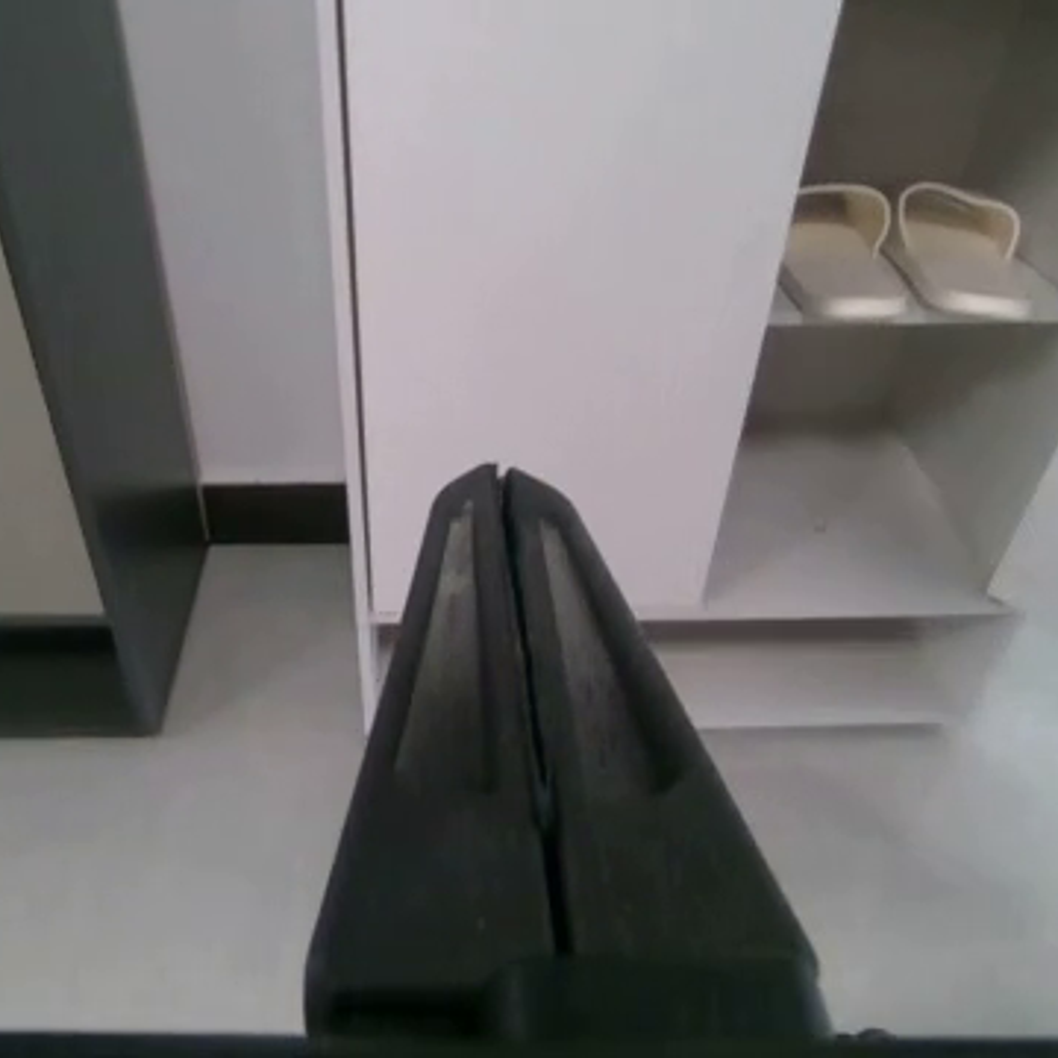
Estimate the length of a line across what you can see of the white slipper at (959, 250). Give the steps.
True span ≈ 8.0 cm
Opposite edges: (896, 238), (1018, 262)
Span in pixels = √((1018 - 896)² + (262 - 238)²) = 124 px
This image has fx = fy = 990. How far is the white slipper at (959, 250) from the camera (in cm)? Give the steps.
Distance from the camera = focal length × true span / span in pixels = 990 × 8.0 / 124 = 63.9 cm
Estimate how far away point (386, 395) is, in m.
0.59
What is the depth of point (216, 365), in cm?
87.5
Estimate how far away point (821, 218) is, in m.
0.69
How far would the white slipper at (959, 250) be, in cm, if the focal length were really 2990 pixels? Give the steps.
Distance from the camera = focal length × true span / span in pixels = 2990 × 8.0 / 124 = 192.9 cm
